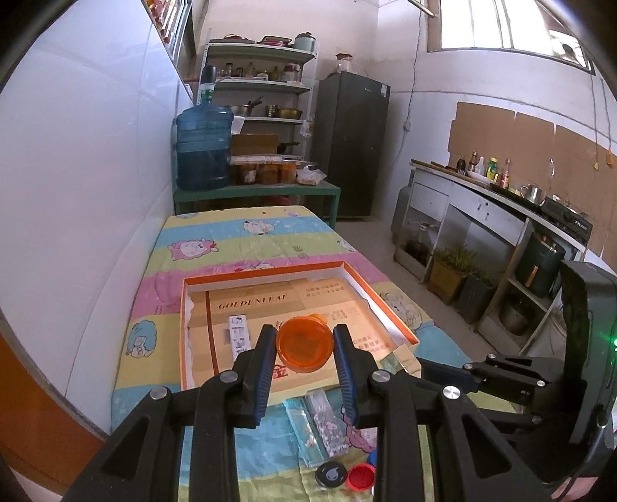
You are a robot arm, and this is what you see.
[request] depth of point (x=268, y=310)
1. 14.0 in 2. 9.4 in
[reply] 1
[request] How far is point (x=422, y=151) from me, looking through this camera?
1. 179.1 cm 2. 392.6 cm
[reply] 1
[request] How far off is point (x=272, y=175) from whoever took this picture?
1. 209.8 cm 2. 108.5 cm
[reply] 2
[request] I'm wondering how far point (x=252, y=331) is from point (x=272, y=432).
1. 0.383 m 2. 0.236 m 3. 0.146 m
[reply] 3
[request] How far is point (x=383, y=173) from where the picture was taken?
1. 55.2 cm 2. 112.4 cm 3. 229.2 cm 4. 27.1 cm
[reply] 3
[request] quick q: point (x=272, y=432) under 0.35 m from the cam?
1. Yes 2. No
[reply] 1
